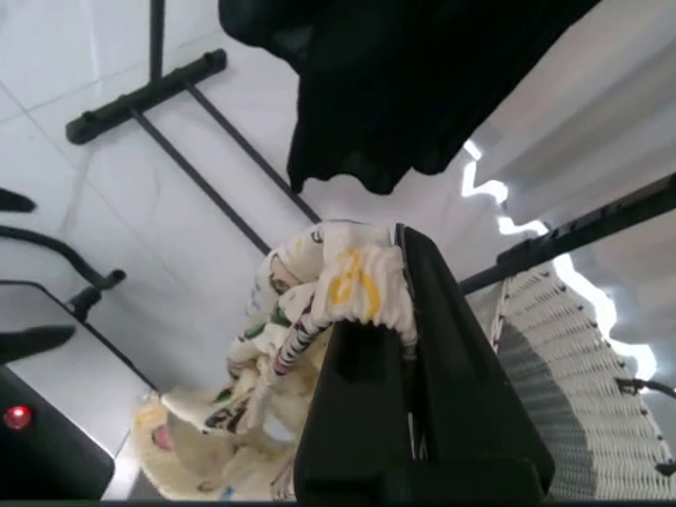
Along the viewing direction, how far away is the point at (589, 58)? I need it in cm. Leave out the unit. 104.0
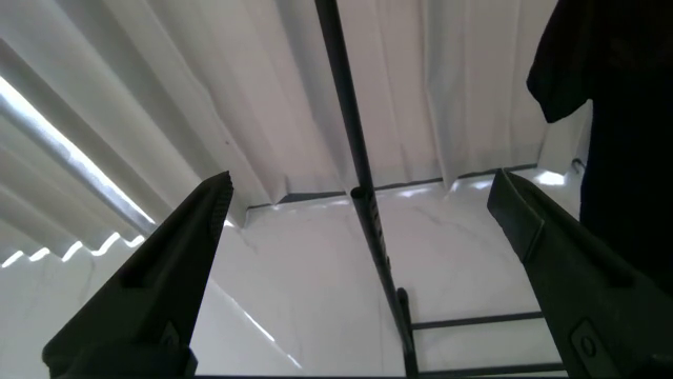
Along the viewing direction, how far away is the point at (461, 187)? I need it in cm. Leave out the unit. 139.0
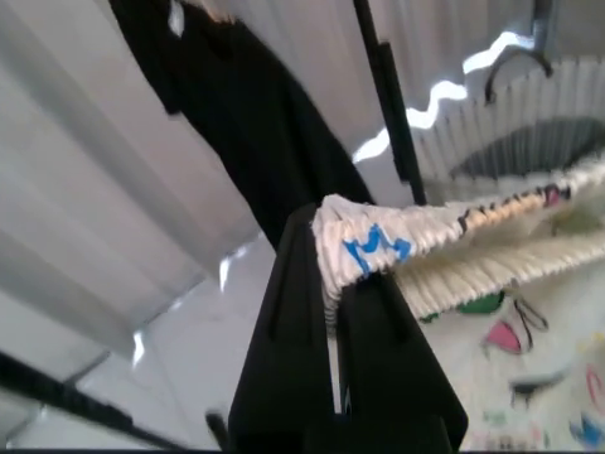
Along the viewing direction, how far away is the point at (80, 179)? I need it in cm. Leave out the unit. 109.6
